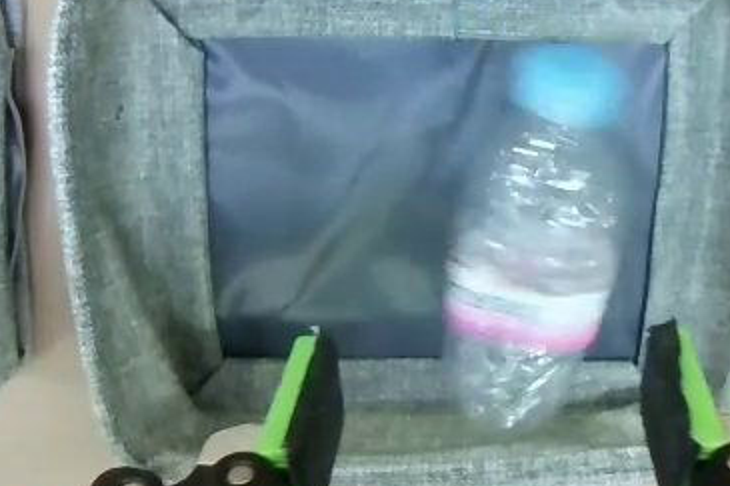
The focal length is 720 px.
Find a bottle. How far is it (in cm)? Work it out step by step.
Pixel: (533, 265)
Endpoints: (459, 220), (619, 254)
Span in pixels = √((619 - 459)² + (254 - 220)²) = 164 px
True span ≈ 6.8 cm
Depth = focal length · true span / span in pixels = 720 · 6.8 / 164 = 29.9 cm
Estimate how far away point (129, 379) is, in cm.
28.1
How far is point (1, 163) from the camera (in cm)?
29.6
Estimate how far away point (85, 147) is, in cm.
25.4
